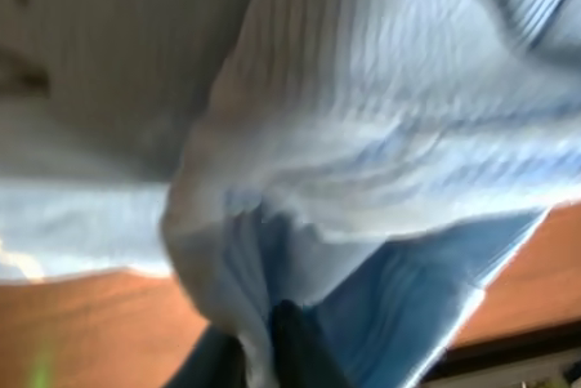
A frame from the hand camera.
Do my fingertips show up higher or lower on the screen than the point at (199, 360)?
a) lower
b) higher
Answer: b)
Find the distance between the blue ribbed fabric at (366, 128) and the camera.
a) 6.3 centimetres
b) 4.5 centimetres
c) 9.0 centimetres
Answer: a)
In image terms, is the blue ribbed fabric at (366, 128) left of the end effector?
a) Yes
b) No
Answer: b)
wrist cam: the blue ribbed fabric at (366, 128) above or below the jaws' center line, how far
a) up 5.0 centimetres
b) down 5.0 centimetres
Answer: a)
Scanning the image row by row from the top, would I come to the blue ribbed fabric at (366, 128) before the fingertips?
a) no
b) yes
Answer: b)
